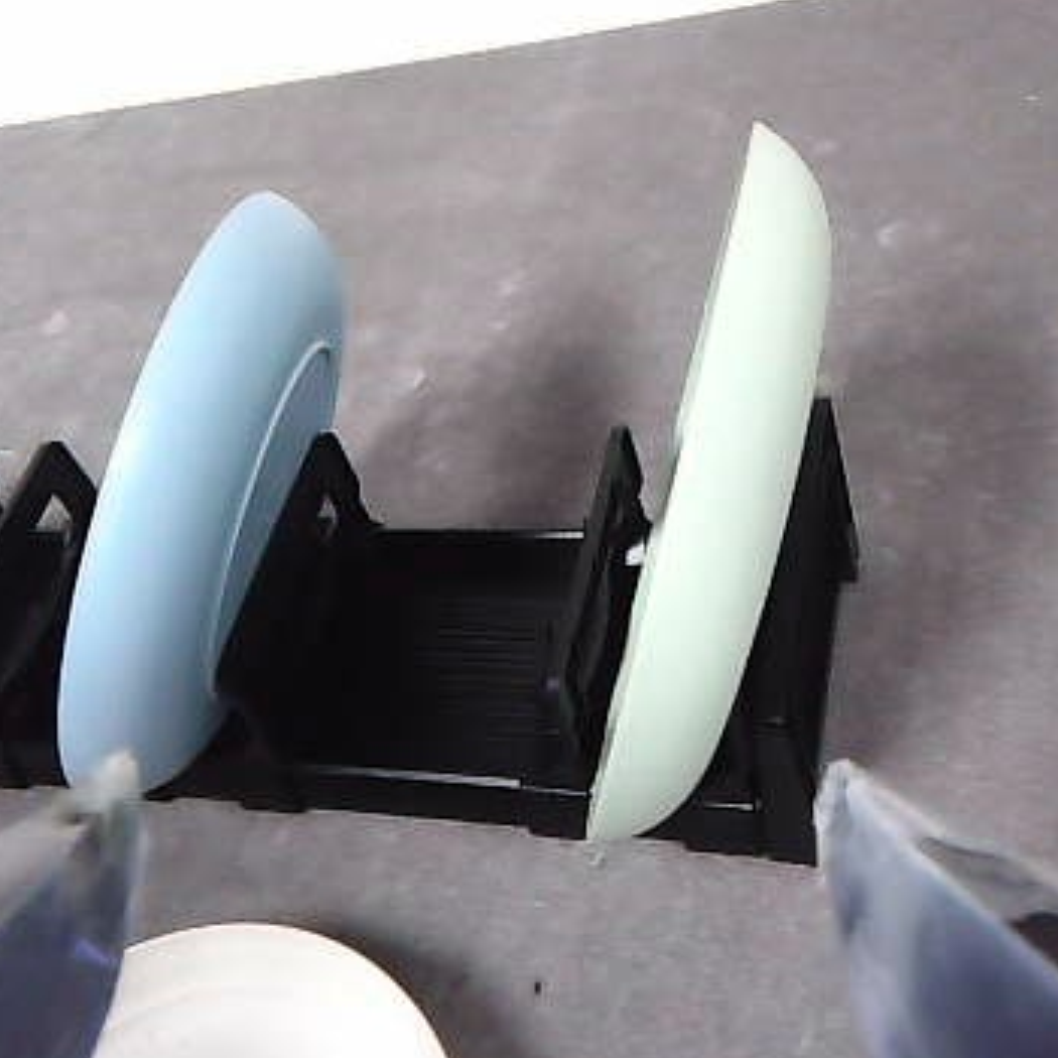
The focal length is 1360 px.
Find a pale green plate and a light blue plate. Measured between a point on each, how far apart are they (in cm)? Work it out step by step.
Pale green plate: at (711, 491), depth ~ 28.6 cm
Light blue plate: at (194, 485), depth ~ 35.5 cm
Gap in the image plane ~ 12.3 cm
Depth gap = 35.5 - 28.6 = 6.9 cm
Straight-line distance = sqrt(gap in the image plane**2 + depth gap**2) = sqrt(12.3**2 + 6.9**2) = 14.1 cm
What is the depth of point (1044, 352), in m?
0.504
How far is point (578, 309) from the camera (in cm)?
60.5
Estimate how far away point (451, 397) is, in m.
0.594
